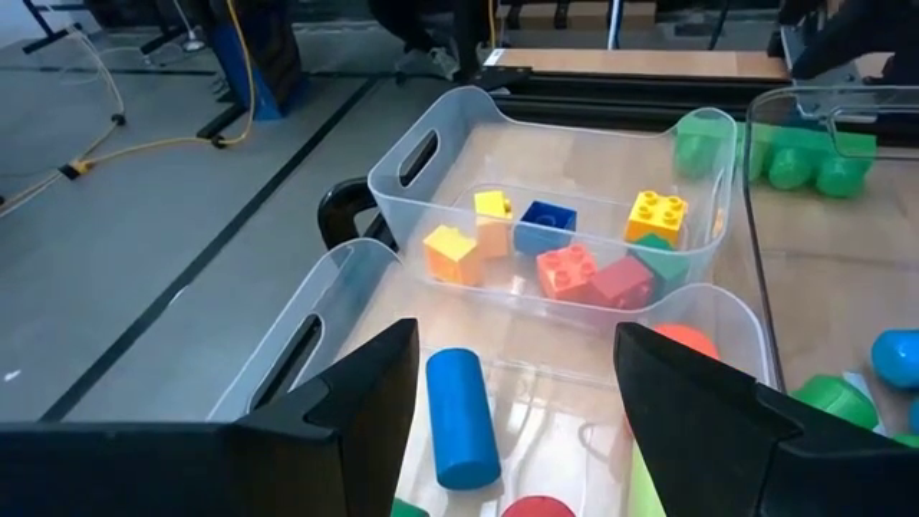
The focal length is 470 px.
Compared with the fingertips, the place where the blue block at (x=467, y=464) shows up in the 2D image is lower.
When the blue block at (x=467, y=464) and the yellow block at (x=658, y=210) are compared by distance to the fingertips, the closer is the blue block.
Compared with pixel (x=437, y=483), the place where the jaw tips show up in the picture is higher.
